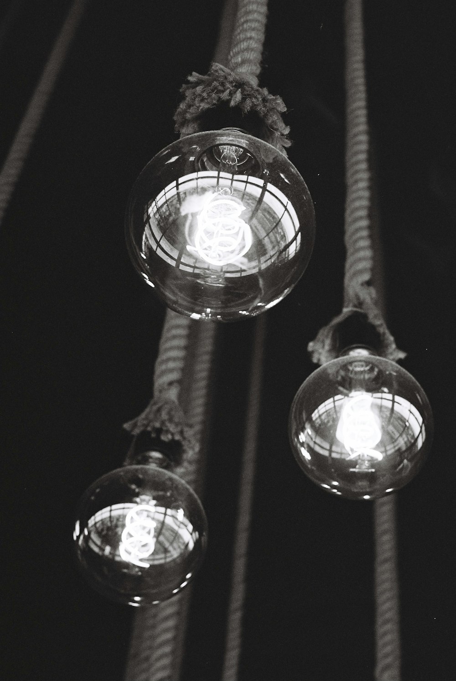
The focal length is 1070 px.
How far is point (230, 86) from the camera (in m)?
0.742
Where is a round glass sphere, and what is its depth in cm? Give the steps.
Position in the image: (220, 225)
Endpoints: (180, 139), (259, 312)
Span in the image = sqrt((259 - 180)^2 + (312 - 139)^2) = 190 px
Physical span ≈ 12.5 cm
Depth = focal length * physical span / span in the image = 1070 * 12.5 / 190 = 70.4 cm
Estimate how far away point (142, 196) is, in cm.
71.0
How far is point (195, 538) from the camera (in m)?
0.897
